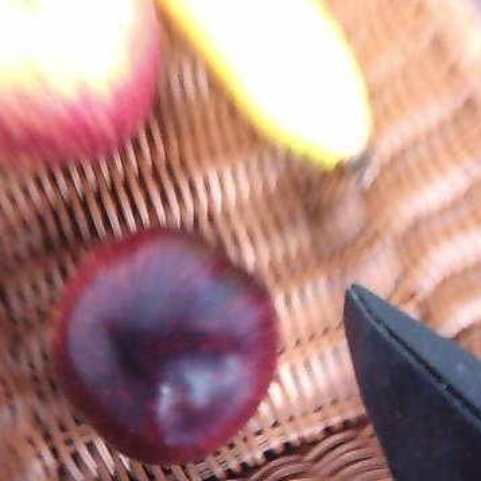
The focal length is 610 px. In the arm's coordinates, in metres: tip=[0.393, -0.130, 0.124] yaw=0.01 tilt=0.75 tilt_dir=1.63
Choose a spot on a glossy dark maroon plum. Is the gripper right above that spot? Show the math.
Glossy dark maroon plum: pixel (166, 336)
Spot straight below the gripper: (181, 321)
Offset right in the image ≈ -0.004 m
Offset up in the image ≈ -0.003 m
Image right, in the arm's axes = (cos(yaw), sin(yaw)) = (cos(0.01), sin(0.01)) = (1.000, 0.010)
Image up, in the arm's axes = (-sin(yaw), cos(yaw)) = (-0.010, 1.000)
Move = offset right * image right + offset up * image up = -0.004 * (1.000, 0.010) + (-0.003) * (-0.010, 1.000) = (-0.004, -0.003) m
Goal = tip + move = (0.393, -0.130) + (-0.004, -0.003) = (0.389, -0.133) m
Length of the move = sqrt((-0.004)^2 + (-0.003)^2) = 0.005 m
Lined up (within 0.02 m)? 0.005 < 0.02, so yes
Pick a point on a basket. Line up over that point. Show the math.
Basket: pixel (462, 221)
Spot straight below the gripper: (181, 321)
Offset right in the image ≈ 0.083 m
Offset up in the image ≈ 0.032 m
Image right, in the arm's axes = (cos(yaw), sin(yaw)) = (cos(0.01), sin(0.01)) = (1.000, 0.010)
Image up, in the arm's axes = (-sin(yaw), cos(yaw)) = (-0.010, 1.000)
Move = offset right * image right + offset up * image up = 0.083 * (1.000, 0.010) + 0.032 * (-0.010, 1.000) = (0.083, 0.033) m
Goal = tip + move = (0.393, -0.130) + (0.083, 0.033) = (0.476, -0.097) m
Length of the move = sqrt(0.083^2 + 0.033^2) = 0.089 m
Lined up already (within 0.02 m)? 0.089 >= 0.02, so no
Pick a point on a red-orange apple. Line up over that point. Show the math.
Red-orange apple: pixel (37, 37)
Spot straight below the gripper: (181, 321)
Offset right in the image ≈ -0.036 m
Offset up in the image ≈ 0.070 m
Image right, in the arm's axes = (cos(yaw), sin(yaw)) = (cos(0.01), sin(0.01)) = (1.000, 0.010)
Image up, in the arm's axes = (-sin(yaw), cos(yaw)) = (-0.010, 1.000)
Move = offset right * image right + offset up * image up = -0.036 * (1.000, 0.010) + 0.070 * (-0.010, 1.000) = (-0.037, 0.070) m
Goal = tip + move = (0.393, -0.130) + (-0.037, 0.070) = (0.356, -0.060) m
Length of the move = sqrt((-0.037)^2 + 0.070^2) = 0.079 m
Lined up already (within 0.02 m)? 0.079 >= 0.02, so no
